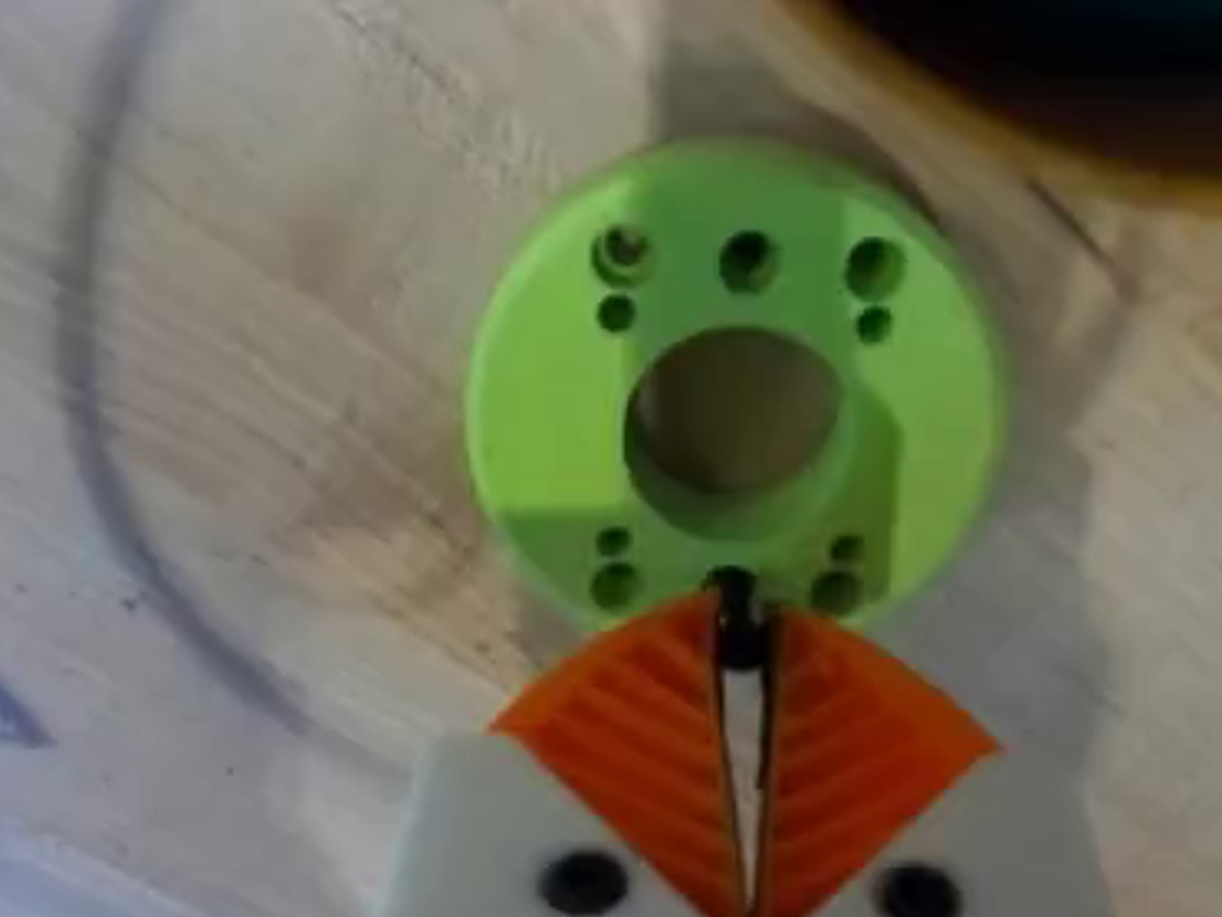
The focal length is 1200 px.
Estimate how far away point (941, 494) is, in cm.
20.2
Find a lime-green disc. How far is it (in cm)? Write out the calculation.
Pixel: (724, 248)
Opposite edges: (471, 382), (1000, 382)
Apparent span = 1000 − 471 = 529 px
Real span ≈ 8.4 cm
Depth = focal length × real span ÷ apparent span = 1200 × 8.4 ÷ 529 = 19.1 cm
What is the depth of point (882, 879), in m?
0.150
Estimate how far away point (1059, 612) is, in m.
0.238
